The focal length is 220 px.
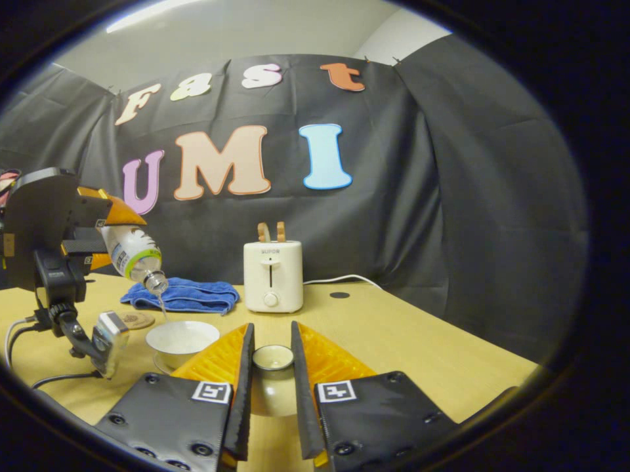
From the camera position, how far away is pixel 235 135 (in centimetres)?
76.0

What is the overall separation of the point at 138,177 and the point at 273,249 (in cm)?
84.0

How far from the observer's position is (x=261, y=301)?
0.426 meters

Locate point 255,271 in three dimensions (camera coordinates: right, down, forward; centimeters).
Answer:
(-12.6, 8.6, 43.3)

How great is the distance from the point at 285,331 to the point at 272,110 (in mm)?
965

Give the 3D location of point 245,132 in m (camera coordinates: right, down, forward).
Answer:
(-0.274, -0.510, 0.767)

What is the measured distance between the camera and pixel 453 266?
24.69 inches

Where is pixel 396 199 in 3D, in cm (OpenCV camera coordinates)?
(29.5, -14.6, 71.2)

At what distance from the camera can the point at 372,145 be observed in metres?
0.741

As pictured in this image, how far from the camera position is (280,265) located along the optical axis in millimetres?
432

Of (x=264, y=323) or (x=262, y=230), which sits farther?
(x=262, y=230)

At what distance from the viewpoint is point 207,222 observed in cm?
72.6

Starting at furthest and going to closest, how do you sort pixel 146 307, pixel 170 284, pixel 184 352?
pixel 170 284
pixel 146 307
pixel 184 352

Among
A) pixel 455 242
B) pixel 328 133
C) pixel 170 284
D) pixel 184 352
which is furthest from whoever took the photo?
pixel 328 133

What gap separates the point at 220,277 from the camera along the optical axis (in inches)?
29.42

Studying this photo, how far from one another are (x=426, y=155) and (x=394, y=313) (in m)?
0.655

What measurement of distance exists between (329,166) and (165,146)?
2.464ft

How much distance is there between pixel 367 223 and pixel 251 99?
0.842m

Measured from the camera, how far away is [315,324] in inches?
15.18

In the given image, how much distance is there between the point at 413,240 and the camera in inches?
27.57

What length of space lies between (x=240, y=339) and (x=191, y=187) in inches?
31.68

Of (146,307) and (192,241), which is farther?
(192,241)

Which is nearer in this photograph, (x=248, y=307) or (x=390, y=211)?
(x=248, y=307)
